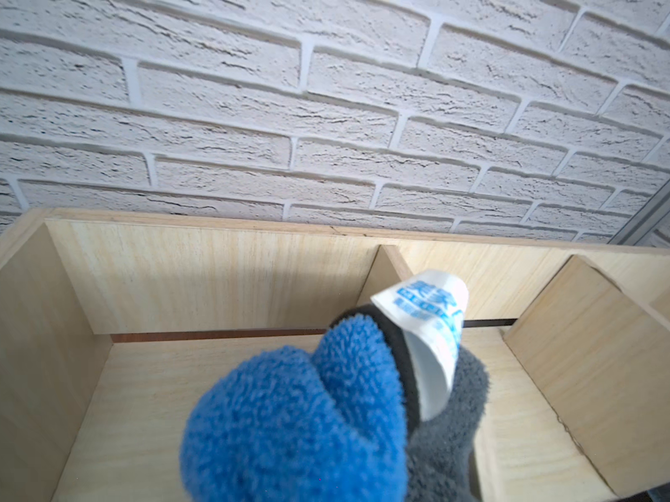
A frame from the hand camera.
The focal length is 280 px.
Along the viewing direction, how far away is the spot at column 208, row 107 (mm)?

323 millimeters

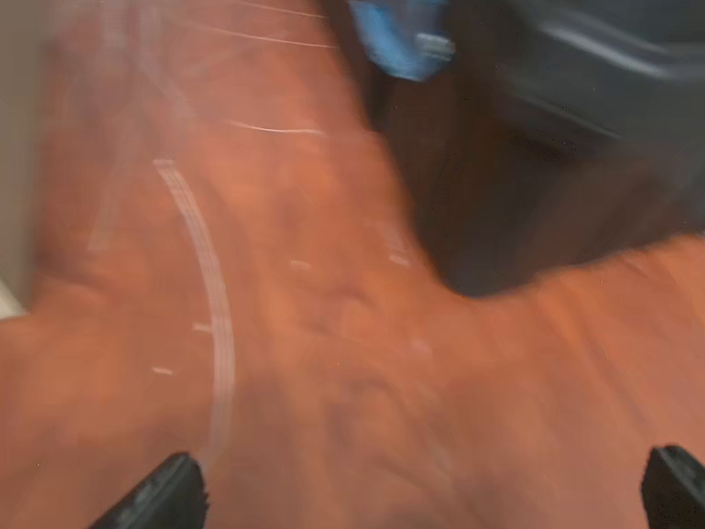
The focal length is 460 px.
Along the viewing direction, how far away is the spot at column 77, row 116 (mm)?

205 millimeters

